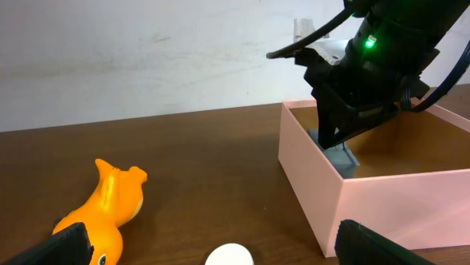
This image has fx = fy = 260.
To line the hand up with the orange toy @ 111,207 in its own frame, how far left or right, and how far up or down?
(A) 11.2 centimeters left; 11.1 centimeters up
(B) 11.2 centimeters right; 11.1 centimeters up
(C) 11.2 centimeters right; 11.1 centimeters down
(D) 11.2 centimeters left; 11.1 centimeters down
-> D
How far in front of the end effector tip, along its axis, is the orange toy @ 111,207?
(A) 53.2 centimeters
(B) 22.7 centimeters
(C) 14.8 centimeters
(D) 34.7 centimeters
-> C
